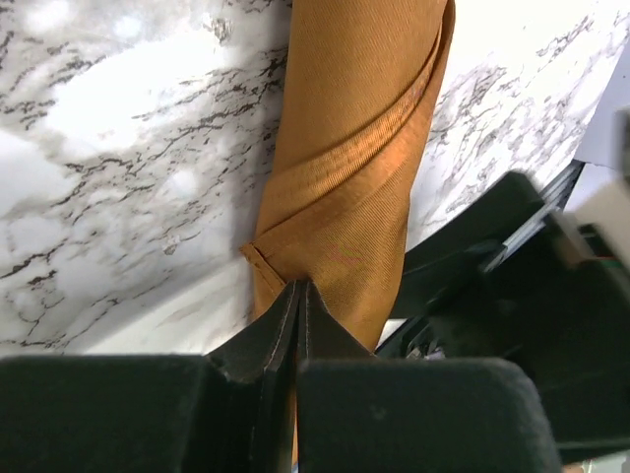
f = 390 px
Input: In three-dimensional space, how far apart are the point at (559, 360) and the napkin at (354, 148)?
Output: Roughly 11.5 cm in a straight line.
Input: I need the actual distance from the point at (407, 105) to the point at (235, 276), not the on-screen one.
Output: About 9.4 cm, straight-line.
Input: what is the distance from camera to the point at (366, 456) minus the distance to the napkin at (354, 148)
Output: Depth difference is -9.4 cm.
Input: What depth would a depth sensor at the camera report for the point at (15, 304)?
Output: About 10.4 cm.
